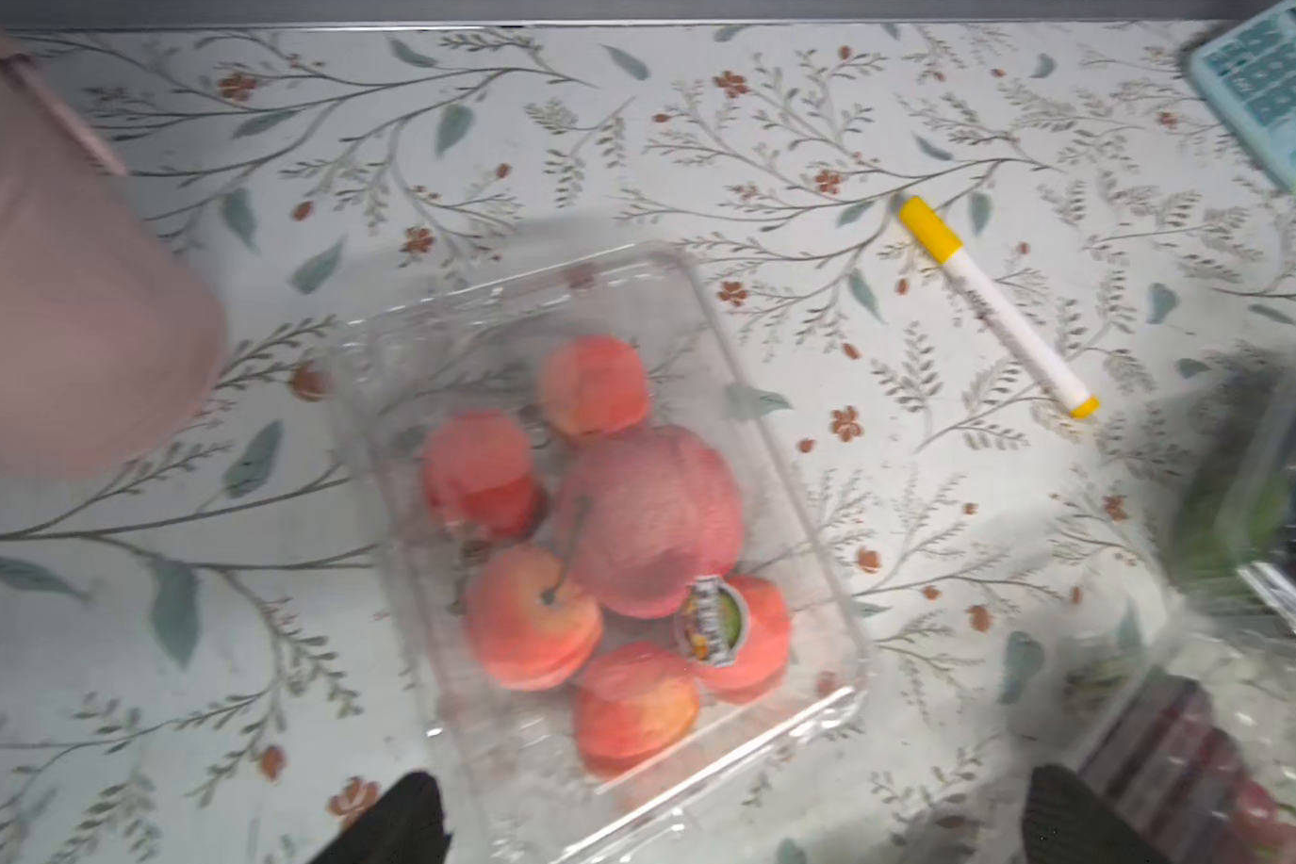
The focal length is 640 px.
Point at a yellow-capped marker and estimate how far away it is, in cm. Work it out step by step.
Pixel: (921, 219)
Edge pixels: (905, 203), (1089, 415)
Apparent size = sqrt((1089 - 905)^2 + (415 - 203)^2) = 281 px
Real size: about 13.9 cm
Depth = focal length * real size / apparent size = 640 * 13.9 / 281 = 31.7 cm
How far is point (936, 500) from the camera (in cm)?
29.7
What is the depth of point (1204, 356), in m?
0.362
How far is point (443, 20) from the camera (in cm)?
33.7
